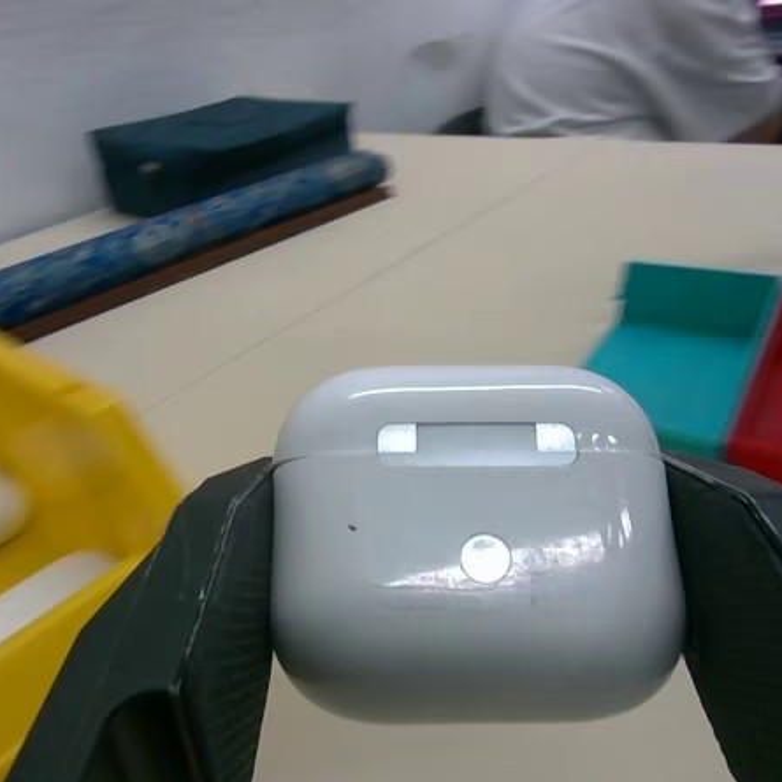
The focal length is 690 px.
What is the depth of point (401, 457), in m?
0.089
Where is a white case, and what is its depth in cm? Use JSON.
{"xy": [478, 570], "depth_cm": 8.0}
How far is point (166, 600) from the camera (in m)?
0.066
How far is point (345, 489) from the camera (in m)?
0.087
